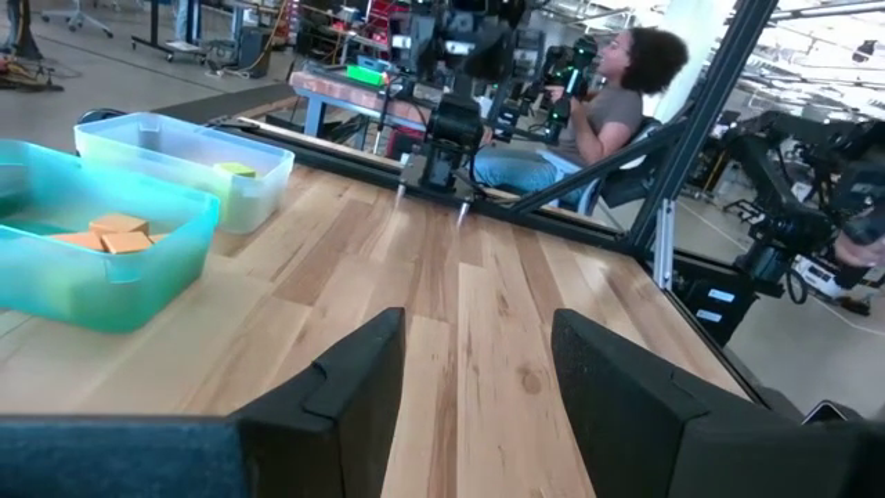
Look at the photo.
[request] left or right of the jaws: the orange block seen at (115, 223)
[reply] Left
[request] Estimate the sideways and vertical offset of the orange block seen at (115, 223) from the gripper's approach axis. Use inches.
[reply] Left: 11.1 inches and down: 1.8 inches
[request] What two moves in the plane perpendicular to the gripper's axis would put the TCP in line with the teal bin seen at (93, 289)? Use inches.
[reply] Left: 9.2 inches and down: 2.5 inches
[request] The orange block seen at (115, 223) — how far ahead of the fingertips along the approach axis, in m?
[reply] Approx. 0.252 metres
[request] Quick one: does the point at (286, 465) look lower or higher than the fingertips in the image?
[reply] Lower
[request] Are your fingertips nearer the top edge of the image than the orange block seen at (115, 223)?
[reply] No
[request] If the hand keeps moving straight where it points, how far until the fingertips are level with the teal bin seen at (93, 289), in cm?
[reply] Approx. 15.9 centimetres
